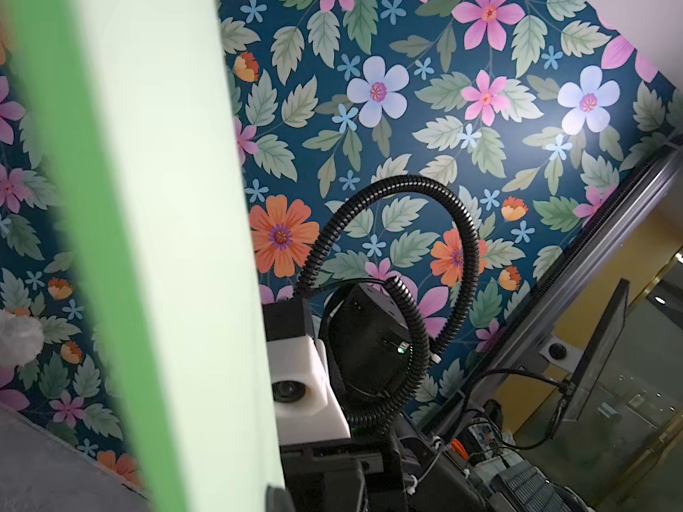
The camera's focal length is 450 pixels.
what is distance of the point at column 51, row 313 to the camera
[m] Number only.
0.667

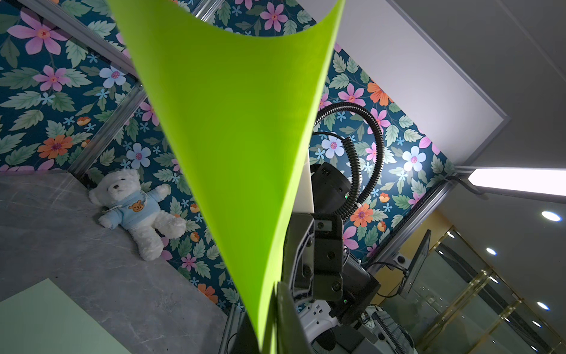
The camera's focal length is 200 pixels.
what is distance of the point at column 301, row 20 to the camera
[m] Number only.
0.719

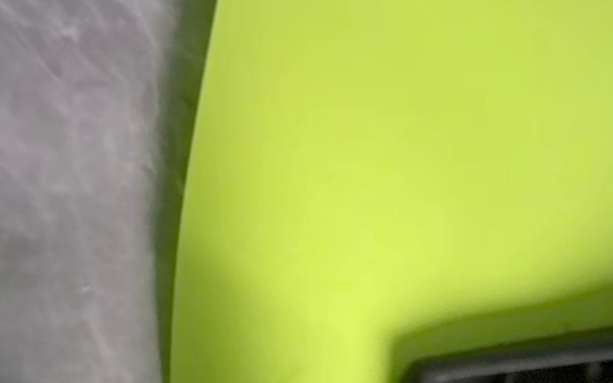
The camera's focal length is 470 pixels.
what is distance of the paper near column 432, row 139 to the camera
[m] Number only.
0.111

